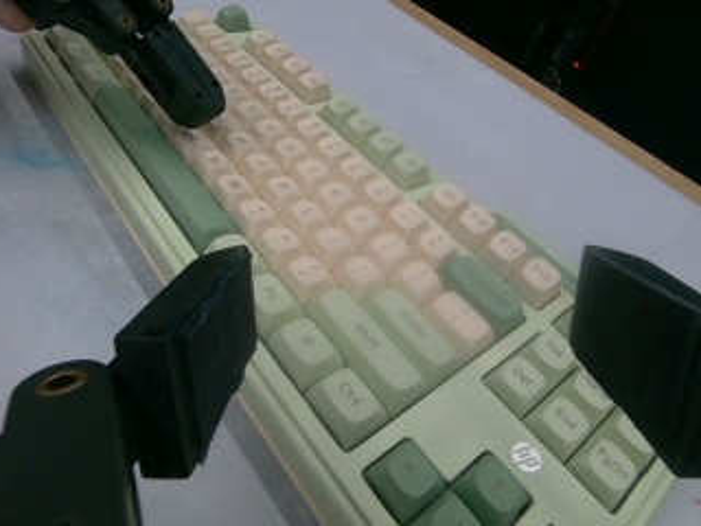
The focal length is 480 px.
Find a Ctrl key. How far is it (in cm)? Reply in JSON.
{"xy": [349, 410], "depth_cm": 14.7}
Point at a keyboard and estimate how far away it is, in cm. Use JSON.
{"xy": [437, 419], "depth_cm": 15.7}
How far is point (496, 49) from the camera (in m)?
1.576
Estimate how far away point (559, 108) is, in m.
0.505
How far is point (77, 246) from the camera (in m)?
0.198
